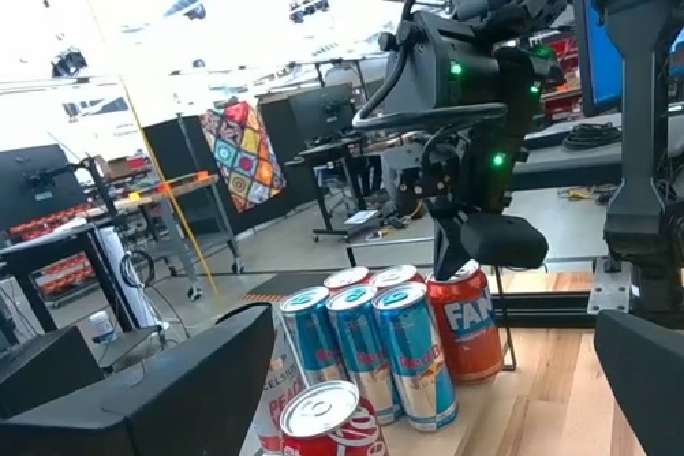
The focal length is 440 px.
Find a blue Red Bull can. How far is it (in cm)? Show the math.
Pixel: (351, 311)
Endpoints: (344, 360), (386, 351)
Apparent size = √((386 - 344)² + (360 - 351)²) = 43 px
Physical size ≈ 4.3 cm
Depth = focal length · physical size / apparent size = 440 · 4.3 / 43 = 44.0 cm
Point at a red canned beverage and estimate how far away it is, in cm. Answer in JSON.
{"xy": [460, 295], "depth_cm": 43.2}
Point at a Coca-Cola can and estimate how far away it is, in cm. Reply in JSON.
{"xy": [284, 381], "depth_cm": 38.8}
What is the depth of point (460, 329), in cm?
44.1
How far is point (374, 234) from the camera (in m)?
4.33
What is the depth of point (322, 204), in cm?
463.7
